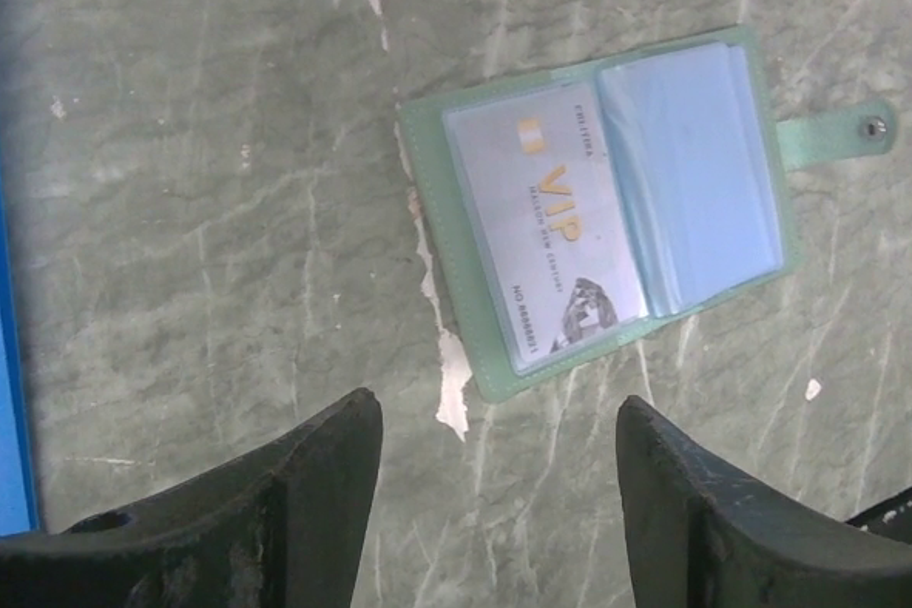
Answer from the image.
the sage-green folding card holder seen at (x=650, y=147) z distance from camera: 244 mm
sensor-to-pale grey VIP-printed credit card seen at (x=528, y=142) distance: 228 mm
the pale grey VIP-printed credit card seen at (x=528, y=142) span: 89 mm
